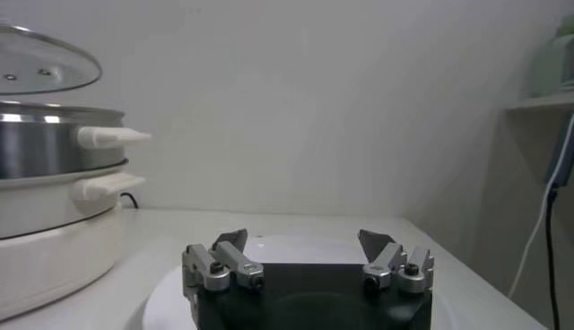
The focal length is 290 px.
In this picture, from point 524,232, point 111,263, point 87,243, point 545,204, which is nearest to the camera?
point 87,243

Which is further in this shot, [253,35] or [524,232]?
[524,232]

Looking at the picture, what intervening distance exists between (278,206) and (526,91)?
62.1 centimetres

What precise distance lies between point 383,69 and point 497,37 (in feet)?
0.84

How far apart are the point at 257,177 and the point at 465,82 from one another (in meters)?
0.52

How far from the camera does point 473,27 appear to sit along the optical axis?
2.086ft

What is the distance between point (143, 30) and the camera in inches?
25.78

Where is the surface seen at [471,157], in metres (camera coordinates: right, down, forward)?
(0.422, -0.021, 0.681)

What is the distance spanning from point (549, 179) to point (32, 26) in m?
1.08

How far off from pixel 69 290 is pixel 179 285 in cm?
12.7

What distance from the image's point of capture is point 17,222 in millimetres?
290

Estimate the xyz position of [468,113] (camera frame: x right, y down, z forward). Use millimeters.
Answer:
(406, -120, 665)

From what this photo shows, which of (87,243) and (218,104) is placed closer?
(87,243)

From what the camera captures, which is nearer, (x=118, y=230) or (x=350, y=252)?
(x=118, y=230)

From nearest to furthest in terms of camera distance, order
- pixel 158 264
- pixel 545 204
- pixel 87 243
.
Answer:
1. pixel 87 243
2. pixel 158 264
3. pixel 545 204

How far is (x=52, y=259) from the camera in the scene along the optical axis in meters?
0.31

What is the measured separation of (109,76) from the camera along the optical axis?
0.67m

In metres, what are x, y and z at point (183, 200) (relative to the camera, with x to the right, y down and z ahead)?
(-0.258, 0.082, 0.706)

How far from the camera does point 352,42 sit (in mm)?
646

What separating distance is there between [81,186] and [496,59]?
0.80 m

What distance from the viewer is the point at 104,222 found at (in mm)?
374

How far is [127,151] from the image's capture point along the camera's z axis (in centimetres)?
69.3

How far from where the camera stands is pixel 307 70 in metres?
0.66
